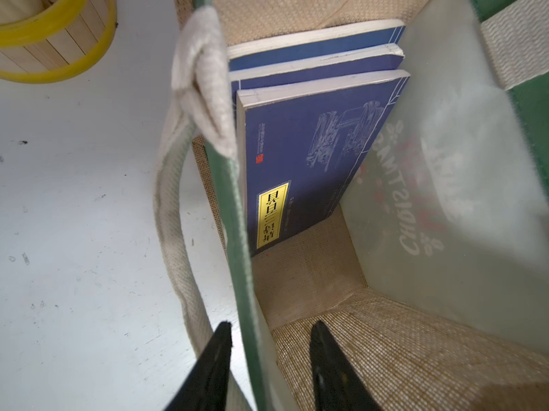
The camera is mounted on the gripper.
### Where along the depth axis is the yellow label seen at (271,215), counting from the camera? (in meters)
about 0.229 meters

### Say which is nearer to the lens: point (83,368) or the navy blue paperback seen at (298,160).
the navy blue paperback seen at (298,160)

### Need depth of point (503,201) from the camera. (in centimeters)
about 15.5 centimeters

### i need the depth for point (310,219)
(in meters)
about 0.288 meters

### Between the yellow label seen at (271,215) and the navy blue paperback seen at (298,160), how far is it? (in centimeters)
about 6.6 centimeters

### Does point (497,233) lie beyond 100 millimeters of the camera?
yep

